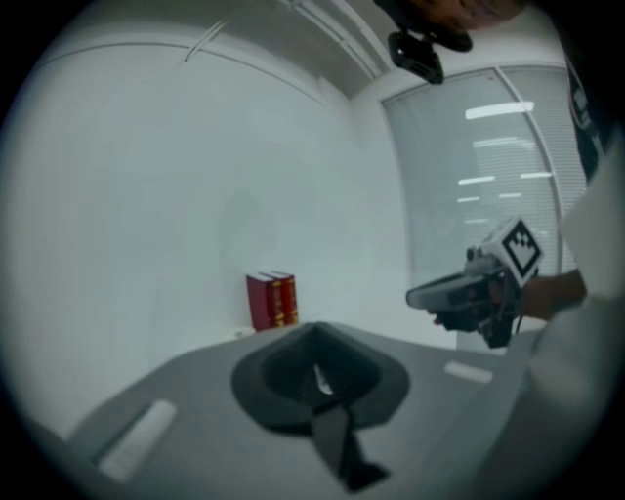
- Find the distance between the spot at pixel x=299, y=316 and the camera.
A: 0.647m
B: 1.009m
- A: 0.647m
- How far off is the spot at pixel x=296, y=301 from whoever took this picture?
A: 0.198m
B: 0.430m
- B: 0.430m
- what depth is the spot at pixel x=327, y=263 at
A: 0.210m
B: 0.782m
C: 0.405m
- B: 0.782m
- Relative to the camera, is the spot at pixel x=374, y=275 nearer than the spot at pixel x=376, y=319?
A: Yes
B: No
- B: No
- Order the spot at pixel x=308, y=193 and the spot at pixel x=191, y=318 by distance to the camera: which is closest?
A: the spot at pixel x=191, y=318
B: the spot at pixel x=308, y=193
- A: the spot at pixel x=191, y=318
